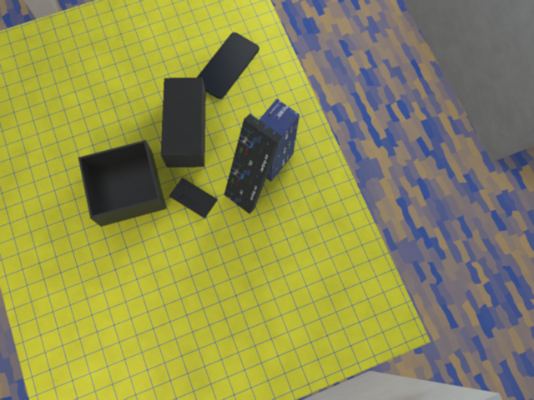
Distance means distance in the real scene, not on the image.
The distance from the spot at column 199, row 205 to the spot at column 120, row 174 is 17.5 cm.
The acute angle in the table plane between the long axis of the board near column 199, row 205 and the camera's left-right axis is 32 deg.
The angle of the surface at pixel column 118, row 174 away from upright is 90 deg.
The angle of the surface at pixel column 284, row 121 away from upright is 90 deg.
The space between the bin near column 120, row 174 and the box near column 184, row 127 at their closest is 2.1 cm.
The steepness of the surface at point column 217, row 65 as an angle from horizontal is 0 deg.
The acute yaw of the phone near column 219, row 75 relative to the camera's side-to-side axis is 57 deg.
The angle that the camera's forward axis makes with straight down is 16 deg.
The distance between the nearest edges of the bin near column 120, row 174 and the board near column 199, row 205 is 1.1 cm.
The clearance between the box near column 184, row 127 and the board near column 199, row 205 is 2.3 cm.
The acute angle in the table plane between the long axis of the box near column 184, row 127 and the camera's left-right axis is 89 deg.
